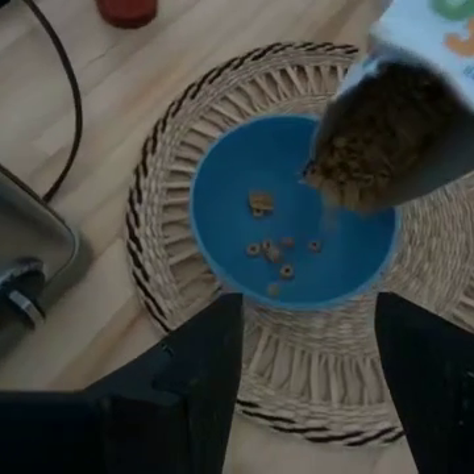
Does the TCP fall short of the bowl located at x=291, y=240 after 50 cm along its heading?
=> no
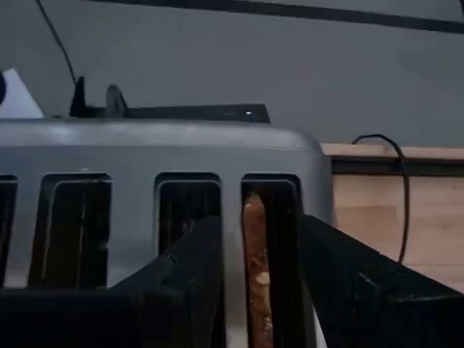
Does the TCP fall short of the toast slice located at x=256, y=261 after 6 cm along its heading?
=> no
